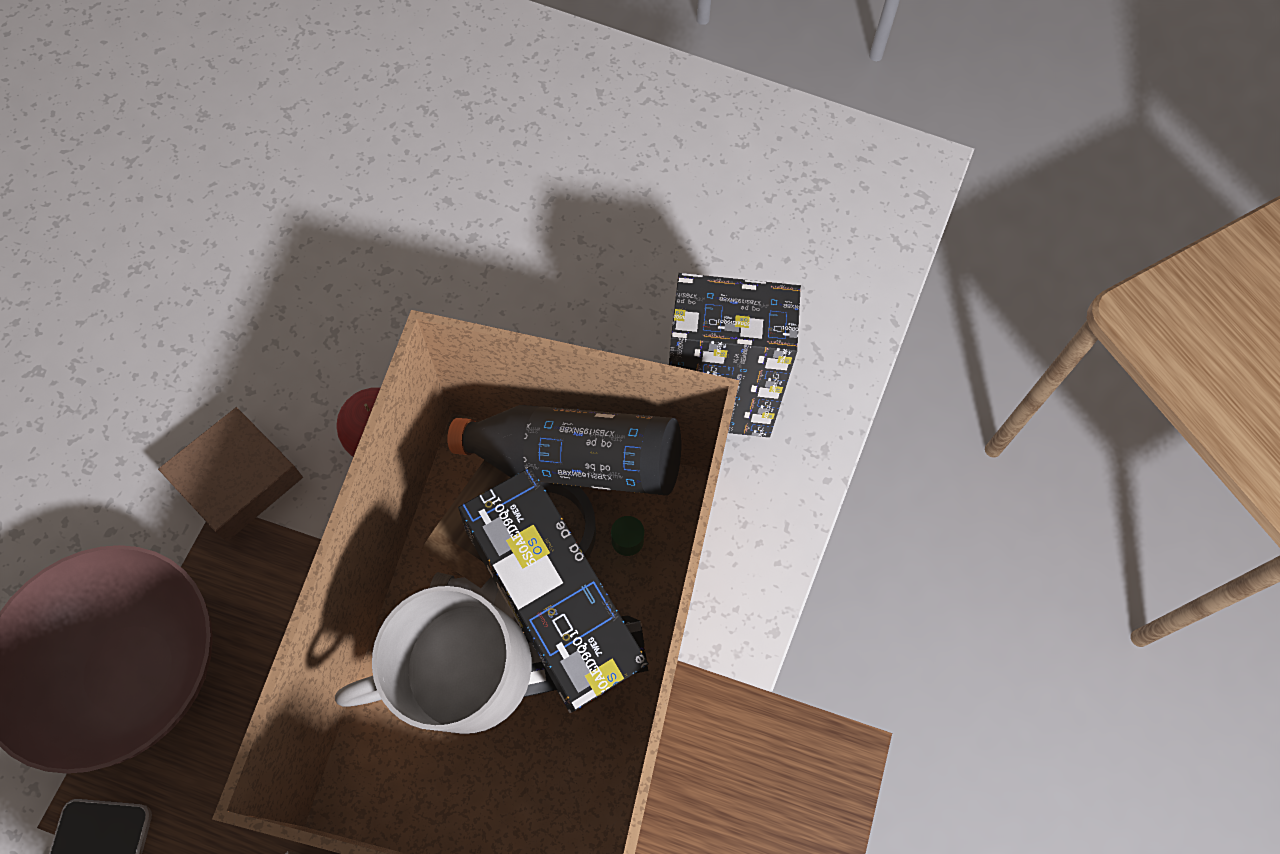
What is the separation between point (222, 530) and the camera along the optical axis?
0.857m

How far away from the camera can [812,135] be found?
1.076 metres

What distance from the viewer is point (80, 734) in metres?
0.792

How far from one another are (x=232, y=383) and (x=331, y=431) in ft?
0.362

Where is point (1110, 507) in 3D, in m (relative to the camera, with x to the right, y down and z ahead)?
(0.803, 0.137, 1.711)

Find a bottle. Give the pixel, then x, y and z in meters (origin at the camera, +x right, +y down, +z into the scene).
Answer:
(576, 447), at (-0.049, 0.016, 0.767)

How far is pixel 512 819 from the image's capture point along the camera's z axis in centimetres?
78.0

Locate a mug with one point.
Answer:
(446, 663)

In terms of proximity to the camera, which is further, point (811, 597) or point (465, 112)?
point (811, 597)

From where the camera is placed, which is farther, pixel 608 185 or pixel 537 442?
pixel 608 185

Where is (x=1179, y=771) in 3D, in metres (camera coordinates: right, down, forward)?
(0.824, 0.526, 1.531)

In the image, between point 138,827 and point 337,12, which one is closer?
point 138,827

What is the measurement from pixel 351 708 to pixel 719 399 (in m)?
0.389

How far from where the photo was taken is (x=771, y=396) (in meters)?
0.850

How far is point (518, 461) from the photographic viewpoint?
0.786 metres

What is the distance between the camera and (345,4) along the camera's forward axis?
1148 mm

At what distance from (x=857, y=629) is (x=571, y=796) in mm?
923

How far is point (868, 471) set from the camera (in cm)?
173.4

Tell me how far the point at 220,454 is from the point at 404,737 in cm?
29.7
